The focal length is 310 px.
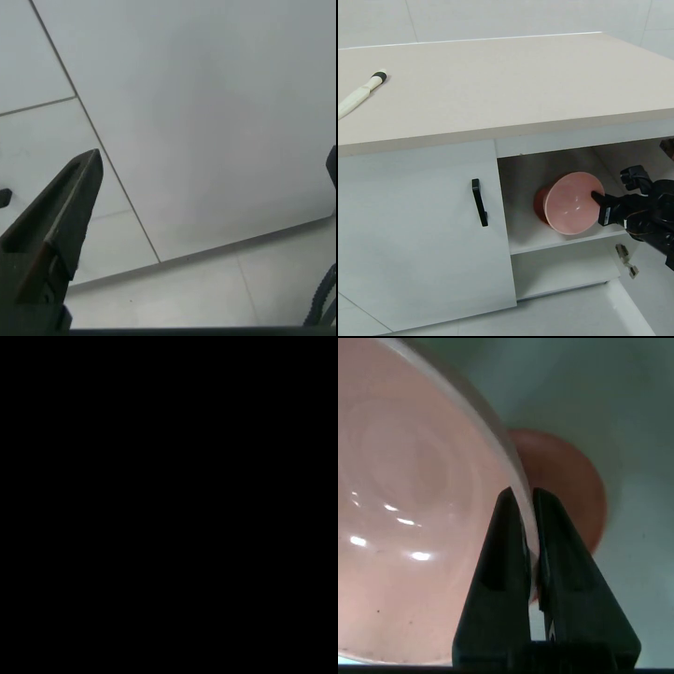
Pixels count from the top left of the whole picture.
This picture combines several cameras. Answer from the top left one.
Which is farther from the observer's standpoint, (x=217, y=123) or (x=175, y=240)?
(x=175, y=240)

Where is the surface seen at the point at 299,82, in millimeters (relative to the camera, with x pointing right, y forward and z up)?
(154, 350, 100)

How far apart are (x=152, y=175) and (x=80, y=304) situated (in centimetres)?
46.5

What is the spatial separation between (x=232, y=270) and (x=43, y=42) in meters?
0.615

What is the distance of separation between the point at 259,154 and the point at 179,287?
0.417 m

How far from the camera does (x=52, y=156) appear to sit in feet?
1.220

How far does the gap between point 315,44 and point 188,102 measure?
0.148 metres

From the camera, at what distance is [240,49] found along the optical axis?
0.307m

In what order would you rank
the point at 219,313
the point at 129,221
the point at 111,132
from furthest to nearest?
the point at 219,313, the point at 129,221, the point at 111,132

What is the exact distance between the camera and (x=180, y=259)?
749 millimetres

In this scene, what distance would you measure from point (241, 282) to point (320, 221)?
0.838 feet

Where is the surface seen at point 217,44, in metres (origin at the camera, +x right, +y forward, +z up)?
(0.048, 0.298, 0.120)

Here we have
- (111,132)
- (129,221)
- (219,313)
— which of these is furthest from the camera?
(219,313)

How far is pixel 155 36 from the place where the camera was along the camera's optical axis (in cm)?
28.3

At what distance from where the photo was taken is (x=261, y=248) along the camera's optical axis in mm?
728

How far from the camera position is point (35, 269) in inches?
3.05

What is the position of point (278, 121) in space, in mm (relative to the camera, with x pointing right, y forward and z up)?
(144, 392, 60)

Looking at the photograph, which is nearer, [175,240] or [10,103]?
[10,103]

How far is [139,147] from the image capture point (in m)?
0.383

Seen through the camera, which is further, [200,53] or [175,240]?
[175,240]

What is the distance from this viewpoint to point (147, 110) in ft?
1.128

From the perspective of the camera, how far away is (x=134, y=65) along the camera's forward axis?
0.988 ft

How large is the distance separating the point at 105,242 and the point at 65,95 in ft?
0.987
